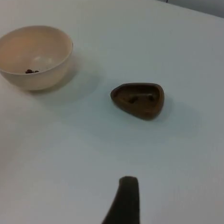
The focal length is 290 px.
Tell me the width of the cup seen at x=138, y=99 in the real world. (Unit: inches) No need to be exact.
4 in, roughly.
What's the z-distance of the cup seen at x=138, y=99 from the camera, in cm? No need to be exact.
53 cm.
